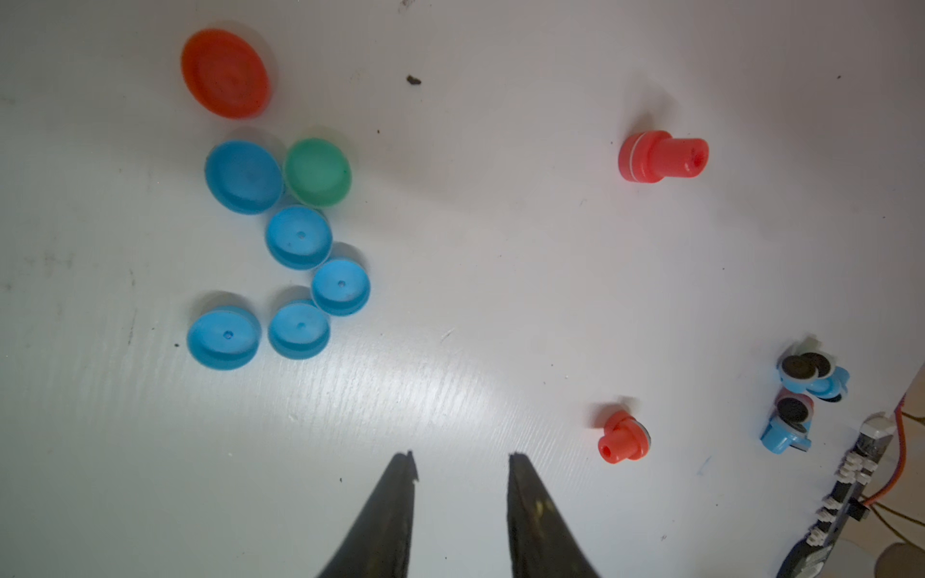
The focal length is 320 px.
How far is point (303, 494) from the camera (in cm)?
18.0
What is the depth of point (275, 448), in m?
0.167
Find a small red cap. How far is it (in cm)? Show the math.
Location: (226, 79)
Endpoints: (196, 99), (254, 51)
Size in the image = √((254 − 196)² + (99 − 51)²) = 75 px
Actual size ≈ 2.7 cm
Distance = focal length × actual size ÷ size in the image = 320 × 2.7 ÷ 75 = 11.5 cm
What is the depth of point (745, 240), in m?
0.248
